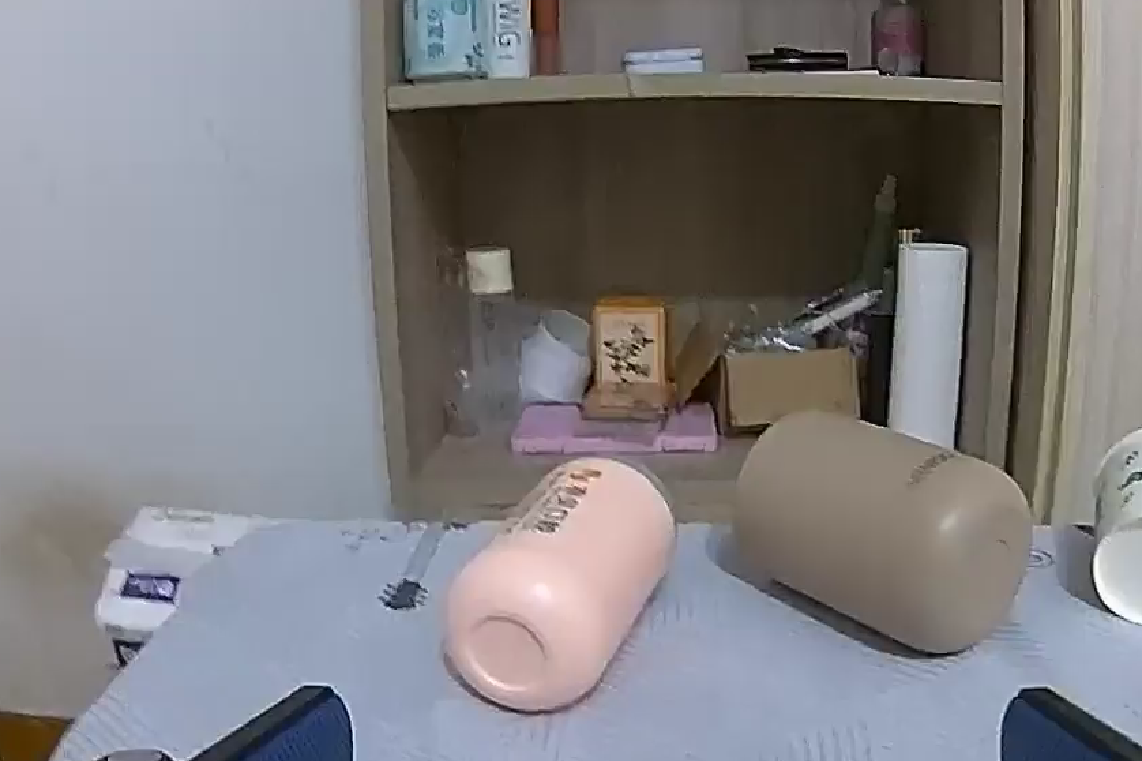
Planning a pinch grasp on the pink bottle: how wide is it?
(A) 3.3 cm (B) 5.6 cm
B
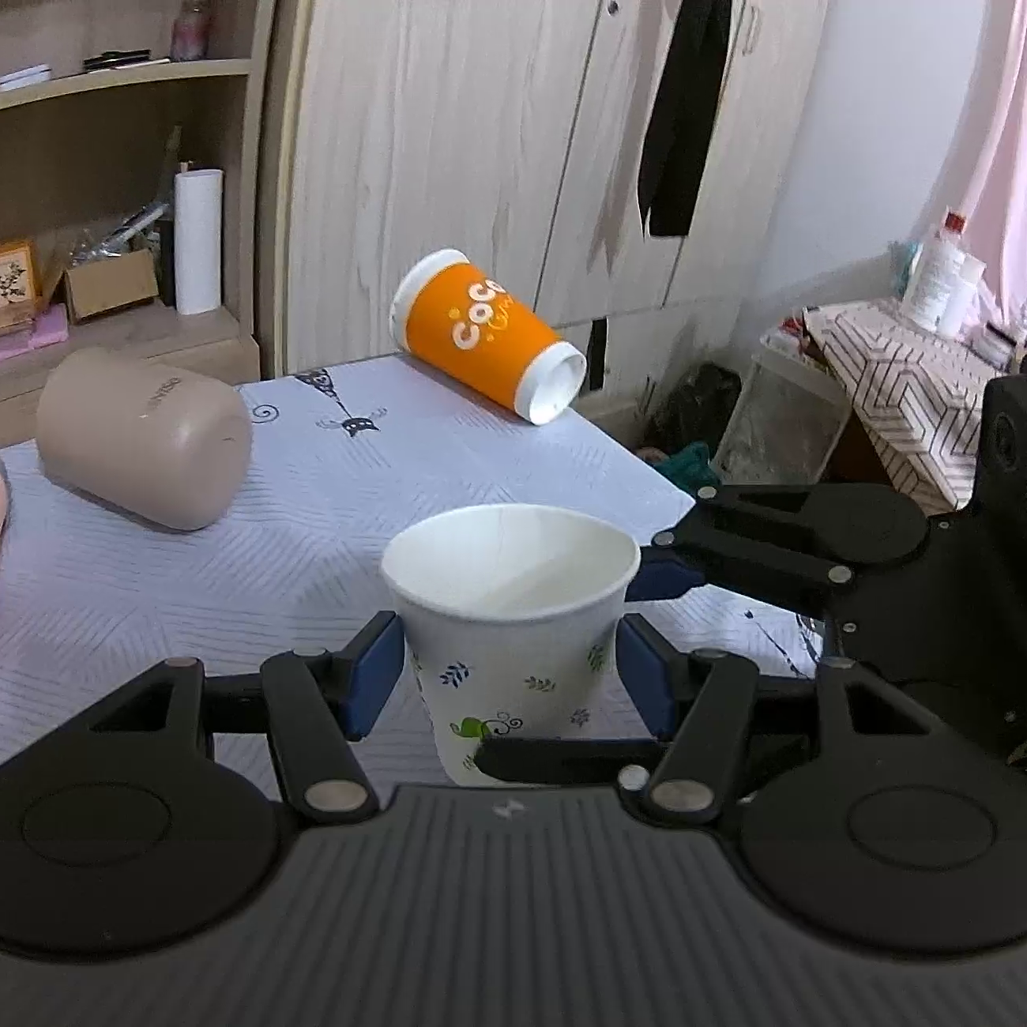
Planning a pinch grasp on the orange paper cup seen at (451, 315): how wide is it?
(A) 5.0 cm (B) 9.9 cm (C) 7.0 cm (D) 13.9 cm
C
